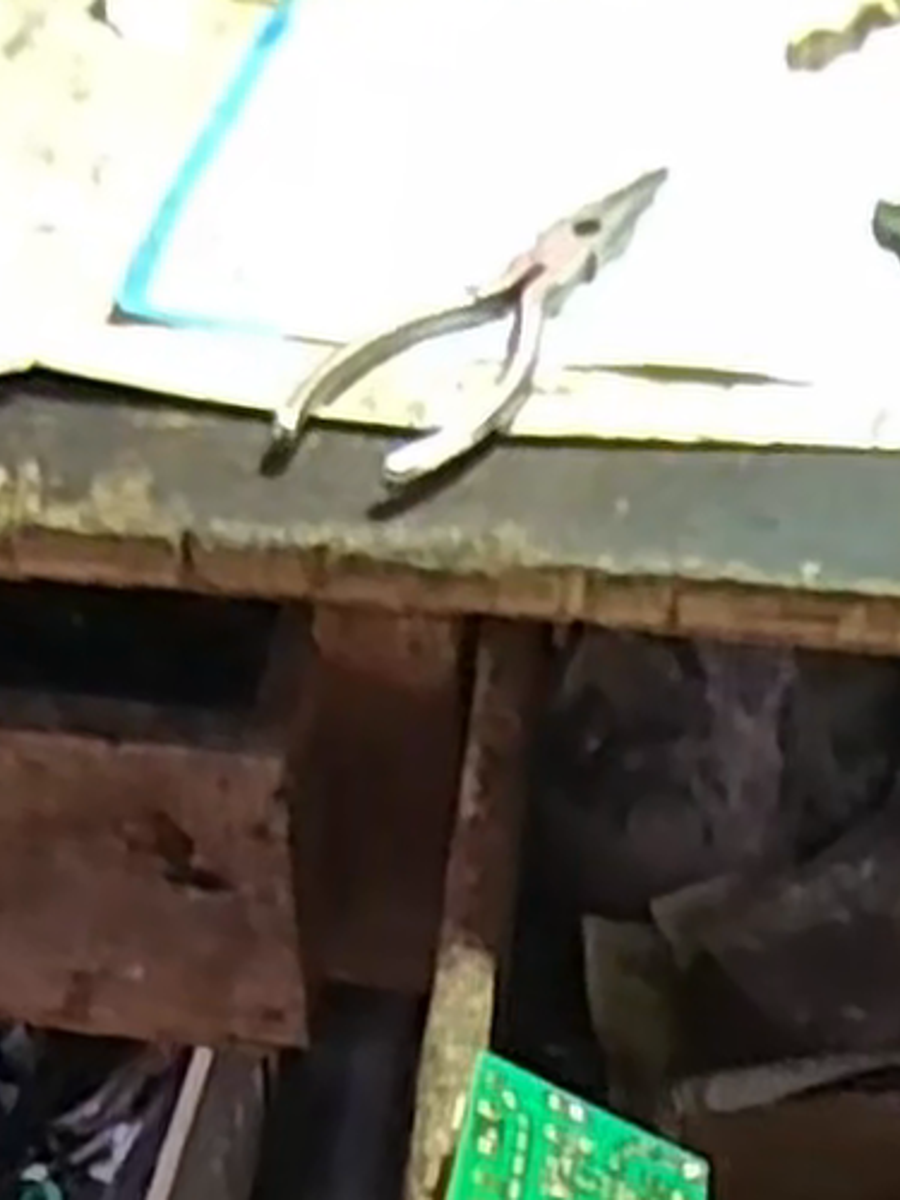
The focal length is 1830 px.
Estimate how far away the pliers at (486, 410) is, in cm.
46.7
